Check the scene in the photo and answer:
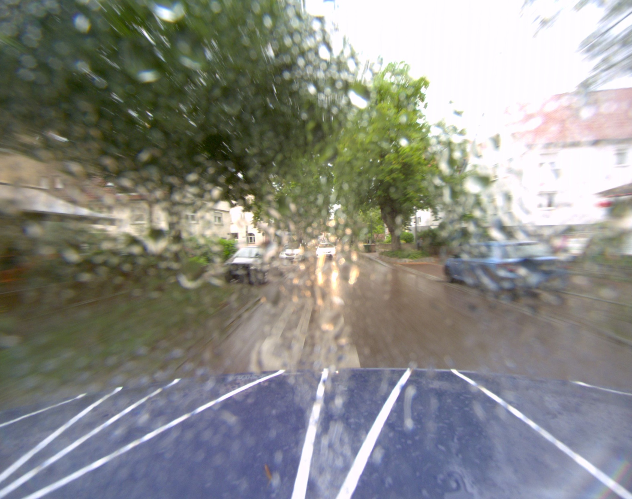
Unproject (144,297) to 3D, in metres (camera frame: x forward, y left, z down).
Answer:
(7.83, 5.17, 1.44)

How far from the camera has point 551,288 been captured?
5466mm

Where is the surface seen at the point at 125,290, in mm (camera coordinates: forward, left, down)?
(5655, 4149, 894)

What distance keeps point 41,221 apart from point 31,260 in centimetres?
297

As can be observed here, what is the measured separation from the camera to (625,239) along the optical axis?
717 centimetres

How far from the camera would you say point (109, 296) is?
5.24m

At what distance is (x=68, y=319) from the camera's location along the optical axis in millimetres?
4488

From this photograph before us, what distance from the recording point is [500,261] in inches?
237

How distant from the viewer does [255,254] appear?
11.8 metres

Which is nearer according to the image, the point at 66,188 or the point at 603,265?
the point at 603,265

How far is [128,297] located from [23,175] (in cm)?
751

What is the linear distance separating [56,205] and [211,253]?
992 cm

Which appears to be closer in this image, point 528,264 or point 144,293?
point 528,264

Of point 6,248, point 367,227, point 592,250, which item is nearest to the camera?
point 592,250

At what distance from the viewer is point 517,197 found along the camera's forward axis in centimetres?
1603

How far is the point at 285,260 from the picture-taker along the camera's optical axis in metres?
18.2

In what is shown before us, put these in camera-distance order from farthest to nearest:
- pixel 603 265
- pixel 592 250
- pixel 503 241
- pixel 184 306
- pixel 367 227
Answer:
pixel 367 227 → pixel 503 241 → pixel 592 250 → pixel 603 265 → pixel 184 306

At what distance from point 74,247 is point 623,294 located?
18.5 metres

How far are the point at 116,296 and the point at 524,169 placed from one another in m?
21.2

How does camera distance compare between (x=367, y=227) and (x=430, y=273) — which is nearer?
(x=430, y=273)

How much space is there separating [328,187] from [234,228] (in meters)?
24.0

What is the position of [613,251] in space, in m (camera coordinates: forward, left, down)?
(7.37, -9.39, 0.07)

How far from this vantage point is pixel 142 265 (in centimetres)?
814
